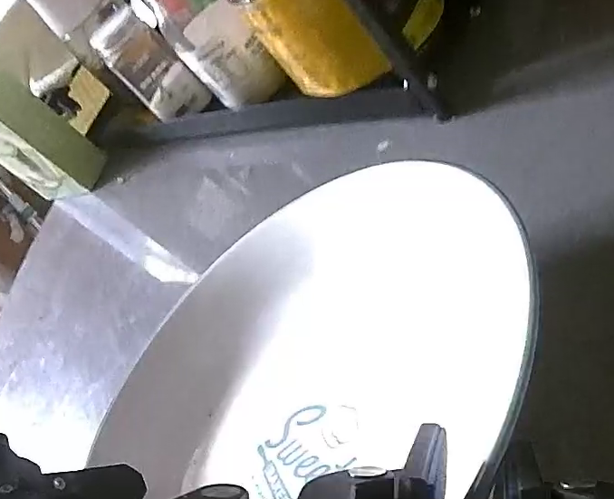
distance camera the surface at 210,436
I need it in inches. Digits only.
9.4
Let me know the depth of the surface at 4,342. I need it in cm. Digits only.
54.5
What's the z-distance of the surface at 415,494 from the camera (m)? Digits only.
0.097
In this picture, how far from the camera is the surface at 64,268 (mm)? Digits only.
527
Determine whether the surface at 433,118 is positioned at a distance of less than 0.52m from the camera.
yep
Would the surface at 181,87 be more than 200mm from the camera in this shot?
yep
